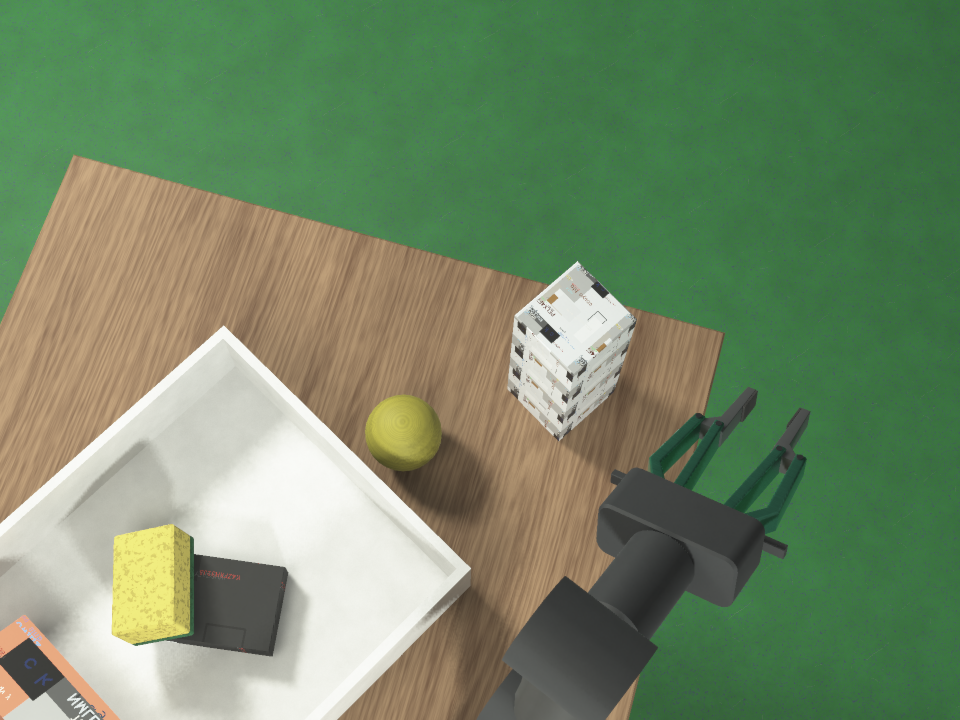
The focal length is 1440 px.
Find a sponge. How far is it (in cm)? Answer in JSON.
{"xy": [153, 585], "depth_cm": 117.6}
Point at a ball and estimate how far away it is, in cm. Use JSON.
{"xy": [403, 433], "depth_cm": 122.4}
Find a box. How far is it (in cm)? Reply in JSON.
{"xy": [568, 350], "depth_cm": 112.5}
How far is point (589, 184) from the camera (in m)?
2.10
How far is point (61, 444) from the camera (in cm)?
128.5
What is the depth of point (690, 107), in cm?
214.4
